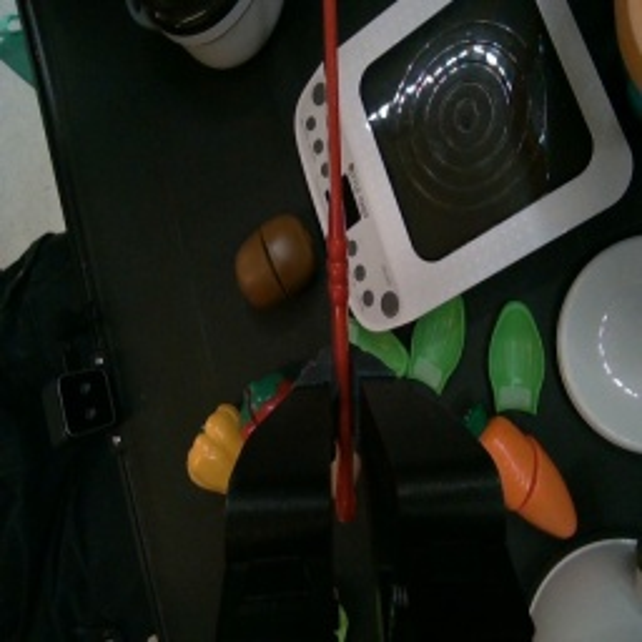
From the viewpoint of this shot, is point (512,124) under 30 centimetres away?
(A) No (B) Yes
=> (B) Yes
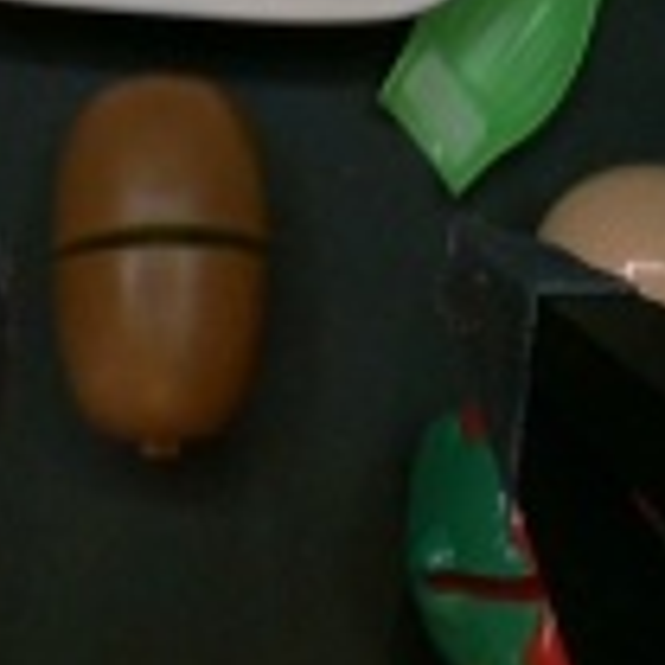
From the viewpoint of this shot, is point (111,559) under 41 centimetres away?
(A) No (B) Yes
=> (B) Yes
